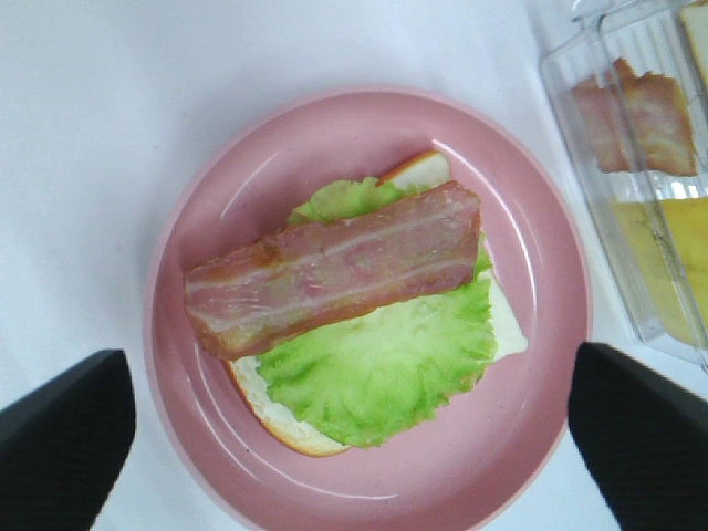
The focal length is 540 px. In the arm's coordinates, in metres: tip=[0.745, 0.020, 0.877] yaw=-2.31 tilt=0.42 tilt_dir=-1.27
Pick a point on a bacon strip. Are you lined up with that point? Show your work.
Bacon strip: pixel (311, 276)
Spot straight below the gripper: (289, 316)
Error right in the picture: about 0.009 m
Error up in the picture: about 0.017 m
Picture right, in the arm's axes = (cos(yaw), sin(yaw)) = (cos(-2.31), sin(-2.31)) = (-0.674, -0.739)
Picture up, in the arm's axes = (-sin(yaw), cos(yaw)) = (0.739, -0.674)
Move = error right * picture right + error up * picture up = 0.009 * (-0.674, -0.739) + 0.017 * (0.739, -0.674) = (0.006, -0.018) m
Target = tip + move = (0.745, 0.020) + (0.006, -0.018) = (0.751, 0.002) m
Distance to move = sqrt(0.006^2 + (-0.018)^2) = 0.019 m
Lined up (within 0.02 m)? 0.019 < 0.02, so yes
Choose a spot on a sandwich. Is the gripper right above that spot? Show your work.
Sandwich: pixel (362, 314)
Spot straight below the gripper: (289, 316)
Error right in the picture: about 0.032 m
Error up in the picture: about -0.001 m
Picture right, in the arm's axes = (cos(yaw), sin(yaw)) = (cos(-2.31), sin(-2.31)) = (-0.674, -0.739)
Picture up, in the arm's axes = (-sin(yaw), cos(yaw)) = (0.739, -0.674)
Move = error right * picture right + error up * picture up = 0.032 * (-0.674, -0.739) + (-0.001) * (0.739, -0.674) = (-0.022, -0.023) m
Target = tip + move = (0.745, 0.020) + (-0.022, -0.023) = (0.723, -0.003) m
Distance to move = sqrt((-0.022)^2 + (-0.023)^2) = 0.032 m
Lined up (within 0.02 m)? 0.032 >= 0.02, so no
